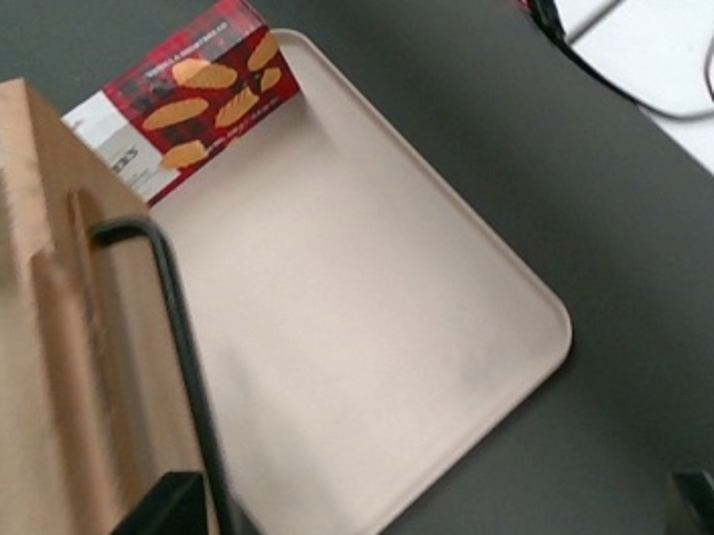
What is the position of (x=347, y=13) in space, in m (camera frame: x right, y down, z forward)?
(-0.008, -0.227, 0.693)

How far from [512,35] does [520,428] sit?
0.334m

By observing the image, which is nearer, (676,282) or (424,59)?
(676,282)

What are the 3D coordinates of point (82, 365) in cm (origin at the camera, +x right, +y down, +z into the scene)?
(-8.6, 3.1, 26.6)

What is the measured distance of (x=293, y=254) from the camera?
2.101ft

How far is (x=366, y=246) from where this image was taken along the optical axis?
2.073 ft

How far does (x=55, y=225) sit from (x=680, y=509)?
229 mm

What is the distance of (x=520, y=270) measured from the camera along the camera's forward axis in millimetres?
602

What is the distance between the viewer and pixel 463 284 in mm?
609

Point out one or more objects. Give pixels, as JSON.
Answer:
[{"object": "handle", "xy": [187, 347]}]

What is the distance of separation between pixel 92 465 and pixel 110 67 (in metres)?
0.537

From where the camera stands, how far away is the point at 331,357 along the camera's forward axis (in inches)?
24.12

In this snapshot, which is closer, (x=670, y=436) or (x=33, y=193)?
(x=33, y=193)

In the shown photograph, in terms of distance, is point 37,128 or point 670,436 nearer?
point 37,128

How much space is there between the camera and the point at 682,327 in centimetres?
57.1

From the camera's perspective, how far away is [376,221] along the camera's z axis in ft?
2.087

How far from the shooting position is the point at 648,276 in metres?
0.586

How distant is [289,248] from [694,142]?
1.126 ft
